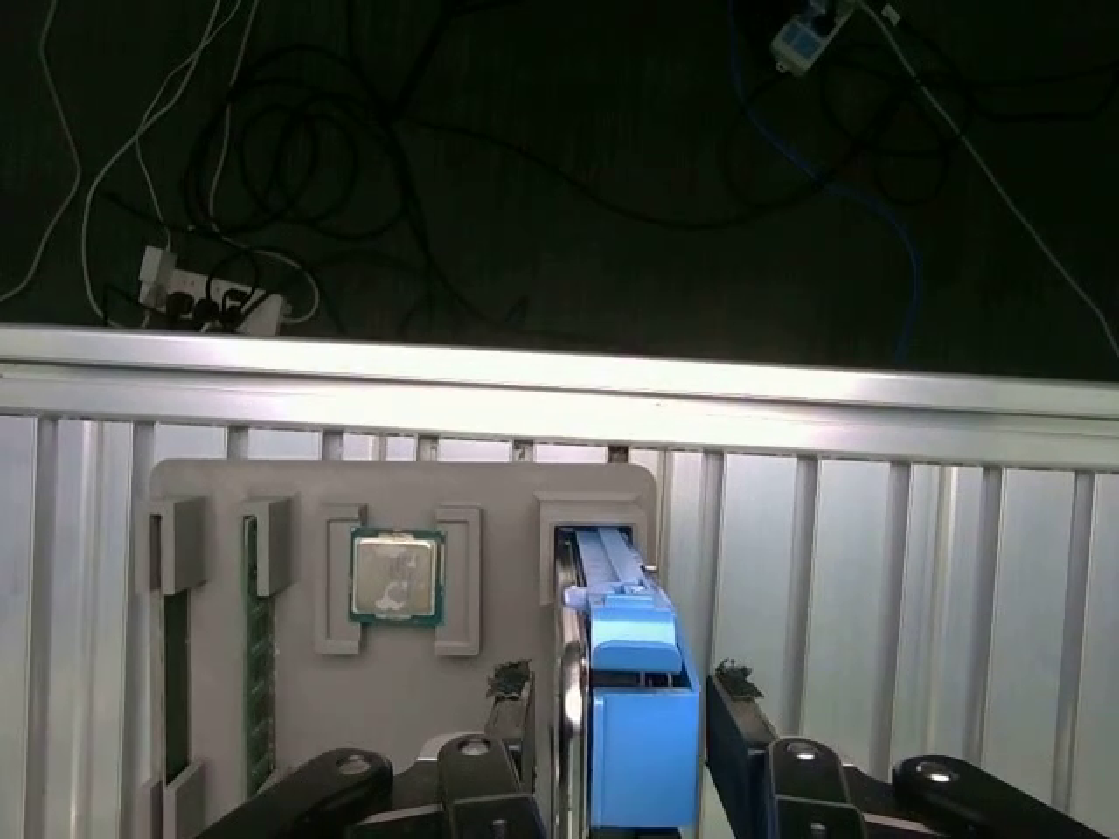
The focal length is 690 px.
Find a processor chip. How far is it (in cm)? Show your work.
Location: (397, 574)
Opposite edges: (395, 622), (398, 529)
Size in pixels = √((398 − 395)² + (622 − 529)²) = 93 px
Physical size ≈ 3.7 cm
Distance from the camera = focal length × physical size ÷ size in pixels = 690 × 3.7 ÷ 93 = 27.5 cm
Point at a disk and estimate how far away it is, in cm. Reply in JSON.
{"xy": [642, 736], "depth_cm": 13.1}
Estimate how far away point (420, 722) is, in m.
0.282
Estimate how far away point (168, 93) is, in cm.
109.1
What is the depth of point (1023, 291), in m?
1.109
